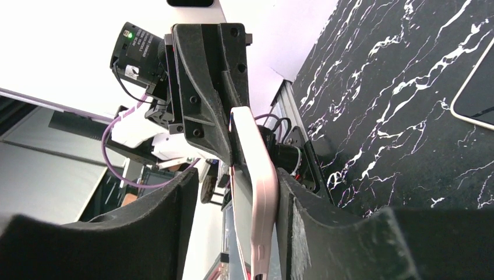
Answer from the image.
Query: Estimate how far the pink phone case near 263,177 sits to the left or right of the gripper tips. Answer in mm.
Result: Right 15 mm
